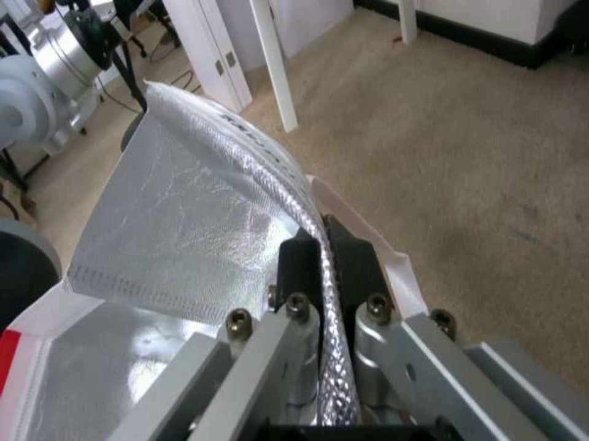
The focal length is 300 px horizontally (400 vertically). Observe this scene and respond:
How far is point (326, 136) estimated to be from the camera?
1.015 m

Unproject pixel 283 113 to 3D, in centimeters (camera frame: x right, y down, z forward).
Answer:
(-4.2, -30.4, 108.3)

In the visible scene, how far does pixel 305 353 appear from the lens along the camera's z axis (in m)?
0.093

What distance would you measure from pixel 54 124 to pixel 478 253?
769 millimetres

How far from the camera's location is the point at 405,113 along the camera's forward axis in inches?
36.71

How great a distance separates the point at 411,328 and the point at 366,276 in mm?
29

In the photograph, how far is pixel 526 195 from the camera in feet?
2.108

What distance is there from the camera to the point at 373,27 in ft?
4.274

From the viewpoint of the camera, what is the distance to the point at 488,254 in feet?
1.976

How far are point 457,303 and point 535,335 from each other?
0.122 m

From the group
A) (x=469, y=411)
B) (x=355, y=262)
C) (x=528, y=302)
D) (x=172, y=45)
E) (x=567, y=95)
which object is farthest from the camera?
(x=172, y=45)

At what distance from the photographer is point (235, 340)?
0.298 ft

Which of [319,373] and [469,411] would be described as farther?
[319,373]

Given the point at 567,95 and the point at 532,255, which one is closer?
the point at 532,255

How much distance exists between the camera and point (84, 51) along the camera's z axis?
0.413 m

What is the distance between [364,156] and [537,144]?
0.419m

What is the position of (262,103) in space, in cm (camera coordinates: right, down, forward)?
(-14.6, -40.1, 131.8)

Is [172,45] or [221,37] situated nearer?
[221,37]

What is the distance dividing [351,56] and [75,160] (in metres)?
1.724

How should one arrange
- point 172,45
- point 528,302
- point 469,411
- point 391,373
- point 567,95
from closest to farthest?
point 469,411
point 391,373
point 528,302
point 567,95
point 172,45

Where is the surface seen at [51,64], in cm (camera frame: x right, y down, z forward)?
(-33.3, -16.5, 40.1)

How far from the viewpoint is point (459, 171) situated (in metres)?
0.740
